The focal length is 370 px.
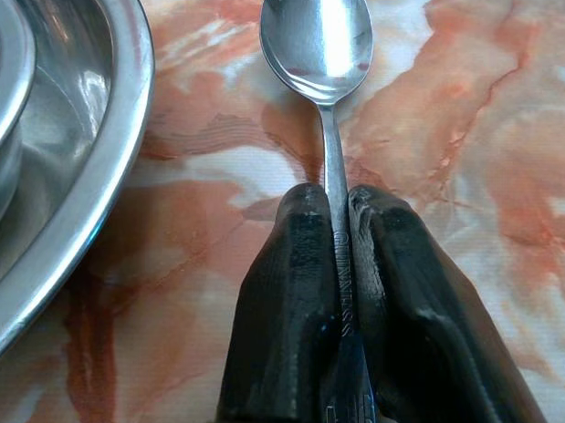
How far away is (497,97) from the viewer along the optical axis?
0.487 feet

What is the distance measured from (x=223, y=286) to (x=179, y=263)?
1.4cm

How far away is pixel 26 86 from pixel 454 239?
118 millimetres

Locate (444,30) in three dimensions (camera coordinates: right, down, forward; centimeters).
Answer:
(7.8, -8.7, 17.6)

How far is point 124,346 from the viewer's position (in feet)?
0.287

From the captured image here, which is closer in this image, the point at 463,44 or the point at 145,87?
the point at 145,87

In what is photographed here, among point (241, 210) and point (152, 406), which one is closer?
point (152, 406)

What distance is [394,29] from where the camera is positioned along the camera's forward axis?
173 millimetres

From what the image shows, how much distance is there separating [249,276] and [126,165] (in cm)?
3.4

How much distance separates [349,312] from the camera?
7.9cm

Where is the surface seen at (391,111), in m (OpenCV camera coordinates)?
(0.040, -0.037, 0.137)

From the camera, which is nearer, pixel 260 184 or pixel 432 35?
pixel 260 184

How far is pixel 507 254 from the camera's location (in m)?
0.108

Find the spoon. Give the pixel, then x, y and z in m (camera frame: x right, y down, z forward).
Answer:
[319,39], at (0.012, -0.059, 0.125)

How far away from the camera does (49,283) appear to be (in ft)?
0.200

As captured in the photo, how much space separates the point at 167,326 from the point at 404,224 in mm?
61

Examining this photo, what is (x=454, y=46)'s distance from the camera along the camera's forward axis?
0.168 m

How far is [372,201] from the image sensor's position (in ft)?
0.264
